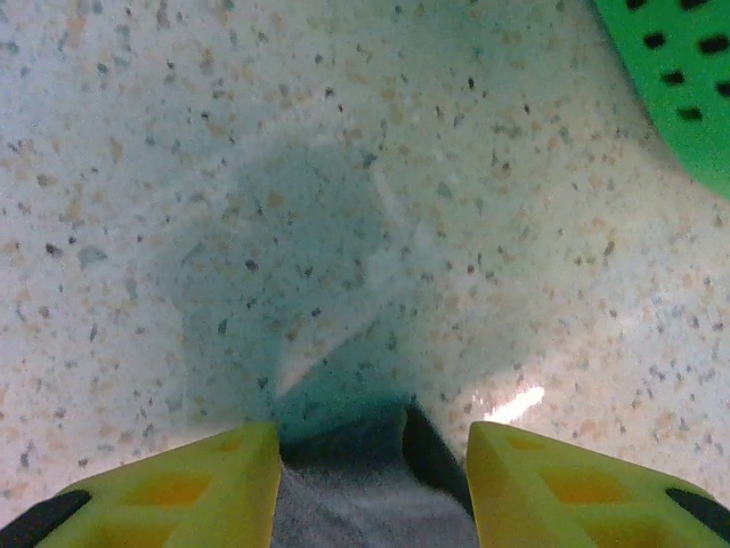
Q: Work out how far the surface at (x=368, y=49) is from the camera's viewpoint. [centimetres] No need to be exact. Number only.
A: 9
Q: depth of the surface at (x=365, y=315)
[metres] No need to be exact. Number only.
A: 0.10
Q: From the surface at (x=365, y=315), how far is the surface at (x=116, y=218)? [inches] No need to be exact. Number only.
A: 2
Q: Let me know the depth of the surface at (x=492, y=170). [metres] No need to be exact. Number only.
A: 0.10
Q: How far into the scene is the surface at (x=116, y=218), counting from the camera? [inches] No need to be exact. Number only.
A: 3
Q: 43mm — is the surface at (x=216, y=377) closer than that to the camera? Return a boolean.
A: false
